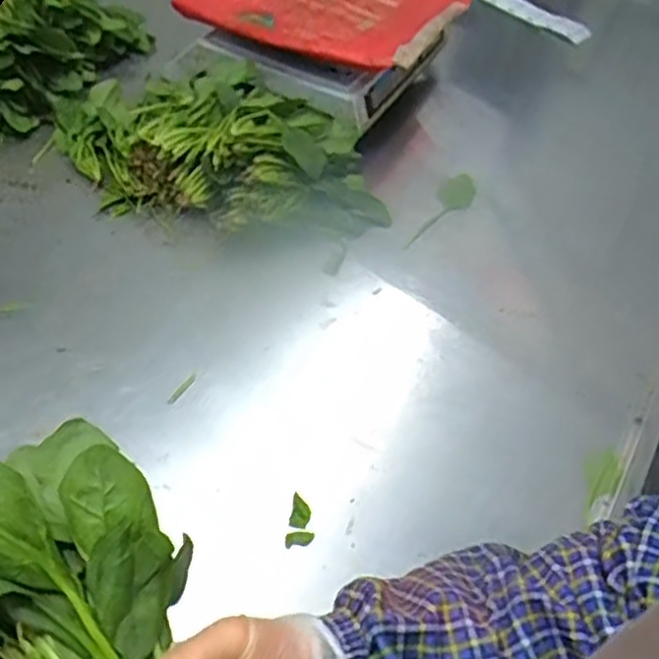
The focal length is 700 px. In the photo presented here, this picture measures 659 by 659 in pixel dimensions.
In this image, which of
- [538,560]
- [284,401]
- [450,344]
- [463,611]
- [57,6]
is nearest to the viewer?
[463,611]

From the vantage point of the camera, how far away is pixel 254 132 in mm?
785

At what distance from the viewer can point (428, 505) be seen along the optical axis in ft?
2.053

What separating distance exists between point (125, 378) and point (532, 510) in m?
0.398

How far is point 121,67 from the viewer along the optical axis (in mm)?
1022

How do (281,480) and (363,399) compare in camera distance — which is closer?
(281,480)

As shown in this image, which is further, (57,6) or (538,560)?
(57,6)

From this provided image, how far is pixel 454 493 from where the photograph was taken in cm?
63.9

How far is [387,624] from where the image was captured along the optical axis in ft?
1.084

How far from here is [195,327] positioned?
2.332ft

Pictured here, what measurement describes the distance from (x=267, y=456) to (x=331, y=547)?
9.9 centimetres

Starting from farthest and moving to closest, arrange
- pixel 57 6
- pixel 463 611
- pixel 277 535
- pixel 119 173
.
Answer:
pixel 57 6 → pixel 119 173 → pixel 277 535 → pixel 463 611

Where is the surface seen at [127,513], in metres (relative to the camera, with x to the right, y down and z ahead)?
(-0.087, 0.079, 0.302)

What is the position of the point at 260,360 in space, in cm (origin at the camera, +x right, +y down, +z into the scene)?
(-6.9, 3.1, 69.5)

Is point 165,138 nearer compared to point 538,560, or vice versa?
point 538,560

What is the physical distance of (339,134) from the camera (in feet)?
2.795

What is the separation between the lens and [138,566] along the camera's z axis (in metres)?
0.301

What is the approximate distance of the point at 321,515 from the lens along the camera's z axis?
0.587m

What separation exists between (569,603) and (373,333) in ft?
1.359

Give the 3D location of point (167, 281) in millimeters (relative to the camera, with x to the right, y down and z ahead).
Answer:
(-173, -51, 748)

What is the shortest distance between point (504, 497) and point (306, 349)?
9.35 inches

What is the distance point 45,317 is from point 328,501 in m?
0.341

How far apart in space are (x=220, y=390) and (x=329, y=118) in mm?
385
